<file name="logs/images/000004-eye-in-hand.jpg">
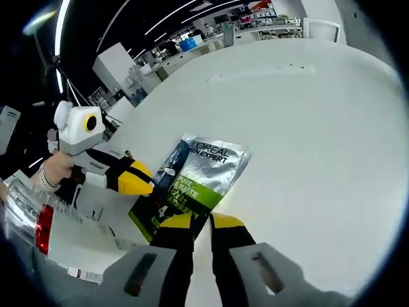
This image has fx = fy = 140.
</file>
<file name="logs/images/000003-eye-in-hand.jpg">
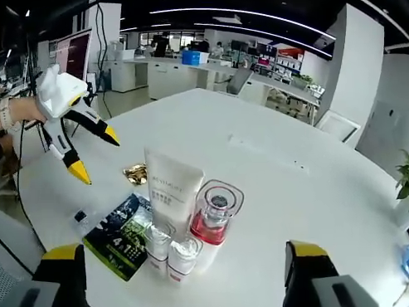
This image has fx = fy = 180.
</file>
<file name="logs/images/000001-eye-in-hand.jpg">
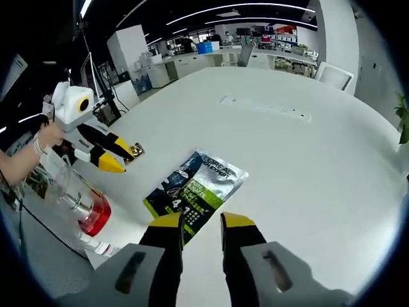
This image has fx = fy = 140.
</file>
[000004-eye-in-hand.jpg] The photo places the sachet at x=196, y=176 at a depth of 160 mm.
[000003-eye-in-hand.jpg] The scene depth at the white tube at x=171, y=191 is 154 mm.
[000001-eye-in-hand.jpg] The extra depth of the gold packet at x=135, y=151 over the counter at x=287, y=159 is 106 mm.
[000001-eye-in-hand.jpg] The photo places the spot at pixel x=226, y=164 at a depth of 242 mm.
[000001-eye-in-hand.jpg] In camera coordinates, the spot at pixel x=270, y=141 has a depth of 258 mm.
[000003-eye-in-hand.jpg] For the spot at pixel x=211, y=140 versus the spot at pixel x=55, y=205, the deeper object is the spot at pixel x=211, y=140.
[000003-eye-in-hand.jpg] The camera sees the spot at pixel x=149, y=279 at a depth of 196 mm.
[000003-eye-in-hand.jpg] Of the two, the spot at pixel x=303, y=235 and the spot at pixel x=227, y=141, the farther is the spot at pixel x=227, y=141.
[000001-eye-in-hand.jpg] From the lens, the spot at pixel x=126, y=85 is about 1606 mm away.
